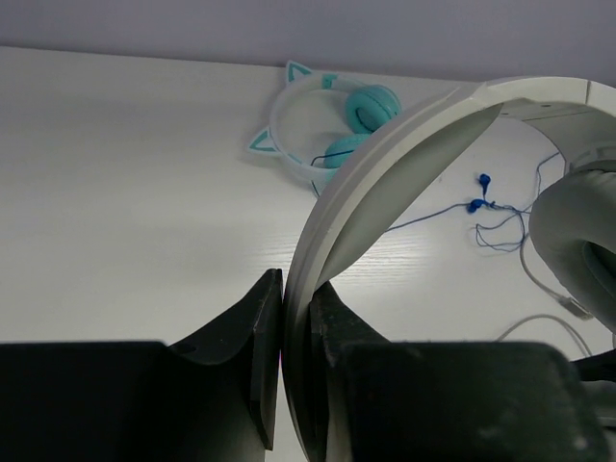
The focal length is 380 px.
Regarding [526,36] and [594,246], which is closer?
[594,246]

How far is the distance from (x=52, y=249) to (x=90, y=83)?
0.237 m

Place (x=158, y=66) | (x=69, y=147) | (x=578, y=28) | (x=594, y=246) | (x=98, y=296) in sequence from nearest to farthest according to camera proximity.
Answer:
(x=594, y=246) < (x=98, y=296) < (x=69, y=147) < (x=158, y=66) < (x=578, y=28)

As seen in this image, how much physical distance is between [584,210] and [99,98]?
0.568 meters

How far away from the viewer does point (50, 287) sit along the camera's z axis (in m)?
0.436

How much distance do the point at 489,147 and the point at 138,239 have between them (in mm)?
564

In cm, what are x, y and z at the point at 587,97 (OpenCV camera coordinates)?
(8.8, -4.4, 11.8)

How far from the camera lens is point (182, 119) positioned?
0.528m

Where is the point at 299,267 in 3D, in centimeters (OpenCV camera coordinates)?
(-0.3, 0.9, 11.5)

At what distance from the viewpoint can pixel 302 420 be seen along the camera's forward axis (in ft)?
0.391

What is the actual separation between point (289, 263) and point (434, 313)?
217 mm

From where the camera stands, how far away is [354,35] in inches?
21.62

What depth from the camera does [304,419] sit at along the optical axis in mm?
119

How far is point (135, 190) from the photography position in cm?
48.8

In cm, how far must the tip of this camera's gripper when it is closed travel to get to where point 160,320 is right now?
36.0

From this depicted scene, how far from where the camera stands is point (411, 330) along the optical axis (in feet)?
1.688

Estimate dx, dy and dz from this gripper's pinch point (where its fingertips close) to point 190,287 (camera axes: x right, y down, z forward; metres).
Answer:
(-0.145, 0.047, 0.320)

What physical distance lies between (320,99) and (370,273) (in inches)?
10.99

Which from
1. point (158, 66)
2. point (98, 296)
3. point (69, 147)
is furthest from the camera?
point (158, 66)

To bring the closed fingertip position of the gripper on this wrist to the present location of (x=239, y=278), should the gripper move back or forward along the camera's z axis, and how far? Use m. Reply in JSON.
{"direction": "forward", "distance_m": 0.336}

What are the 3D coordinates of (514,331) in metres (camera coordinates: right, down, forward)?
(0.298, 0.139, 0.547)

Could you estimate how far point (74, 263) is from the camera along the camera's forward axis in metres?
0.449

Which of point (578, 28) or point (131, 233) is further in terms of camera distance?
point (578, 28)

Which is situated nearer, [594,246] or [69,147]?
[594,246]

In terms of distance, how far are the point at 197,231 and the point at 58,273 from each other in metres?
0.168

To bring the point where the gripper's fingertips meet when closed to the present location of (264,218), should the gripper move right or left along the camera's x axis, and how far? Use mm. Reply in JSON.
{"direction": "left", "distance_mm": 58}

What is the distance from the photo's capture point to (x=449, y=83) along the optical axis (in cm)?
65.7
